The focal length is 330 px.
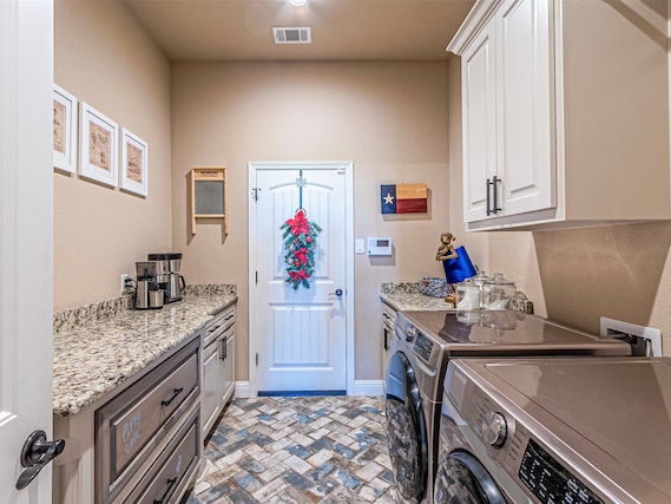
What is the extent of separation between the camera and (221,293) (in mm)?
2903

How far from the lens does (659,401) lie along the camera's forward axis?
0.76 meters

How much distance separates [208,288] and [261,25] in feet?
7.05

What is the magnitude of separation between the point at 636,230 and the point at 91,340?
224 centimetres

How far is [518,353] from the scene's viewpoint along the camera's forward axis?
1.12m

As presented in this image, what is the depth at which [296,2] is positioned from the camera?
219 centimetres

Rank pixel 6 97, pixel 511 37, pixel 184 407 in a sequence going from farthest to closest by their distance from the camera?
pixel 184 407, pixel 511 37, pixel 6 97

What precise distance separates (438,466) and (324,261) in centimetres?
201

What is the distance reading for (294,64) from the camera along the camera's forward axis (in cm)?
293

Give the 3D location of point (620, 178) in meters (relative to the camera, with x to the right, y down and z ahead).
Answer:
(0.93, -0.24, 1.08)

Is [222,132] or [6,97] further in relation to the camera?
[222,132]

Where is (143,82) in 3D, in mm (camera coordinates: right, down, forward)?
(-1452, -1282, 2457)

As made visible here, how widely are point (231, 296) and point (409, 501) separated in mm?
2041

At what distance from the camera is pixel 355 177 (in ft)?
9.71

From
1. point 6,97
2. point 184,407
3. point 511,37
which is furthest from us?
point 184,407

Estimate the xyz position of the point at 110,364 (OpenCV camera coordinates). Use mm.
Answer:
(-771, 383, 1113)

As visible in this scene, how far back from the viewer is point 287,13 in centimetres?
233

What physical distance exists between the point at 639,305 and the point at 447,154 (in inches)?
81.8

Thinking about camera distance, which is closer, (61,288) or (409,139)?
(61,288)

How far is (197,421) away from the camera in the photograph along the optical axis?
1744 millimetres

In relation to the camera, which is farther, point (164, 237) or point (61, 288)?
point (164, 237)

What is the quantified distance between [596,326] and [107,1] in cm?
321

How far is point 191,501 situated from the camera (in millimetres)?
1706
